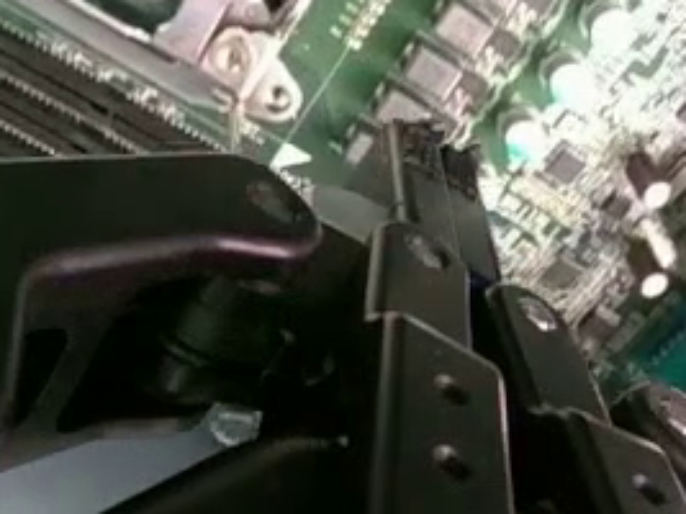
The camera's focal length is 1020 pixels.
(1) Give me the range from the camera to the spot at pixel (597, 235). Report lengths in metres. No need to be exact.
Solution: 0.23 m
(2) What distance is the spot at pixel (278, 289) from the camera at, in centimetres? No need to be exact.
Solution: 12 cm
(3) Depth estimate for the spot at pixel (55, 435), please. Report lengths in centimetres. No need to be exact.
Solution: 10 cm
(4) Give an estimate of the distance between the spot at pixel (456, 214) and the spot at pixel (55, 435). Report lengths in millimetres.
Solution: 71 mm
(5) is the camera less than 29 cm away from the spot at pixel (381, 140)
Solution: Yes
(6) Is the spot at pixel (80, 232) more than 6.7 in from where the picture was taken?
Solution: No
